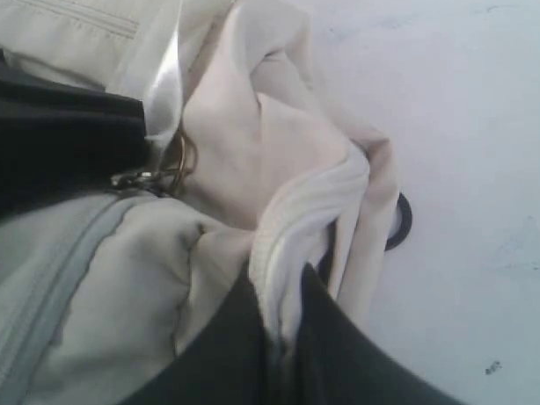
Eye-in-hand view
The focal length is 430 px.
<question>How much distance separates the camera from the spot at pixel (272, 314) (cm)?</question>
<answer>9.1 centimeters.</answer>
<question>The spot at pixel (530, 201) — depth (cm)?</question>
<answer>19.8 centimeters.</answer>
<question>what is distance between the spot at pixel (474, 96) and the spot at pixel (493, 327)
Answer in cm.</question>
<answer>11.3 centimeters.</answer>
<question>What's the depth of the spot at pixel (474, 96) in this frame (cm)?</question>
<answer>22.2 centimeters.</answer>
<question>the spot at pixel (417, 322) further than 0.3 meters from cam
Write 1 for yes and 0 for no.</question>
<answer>0</answer>
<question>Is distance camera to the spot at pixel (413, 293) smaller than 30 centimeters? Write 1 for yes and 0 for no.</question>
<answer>1</answer>
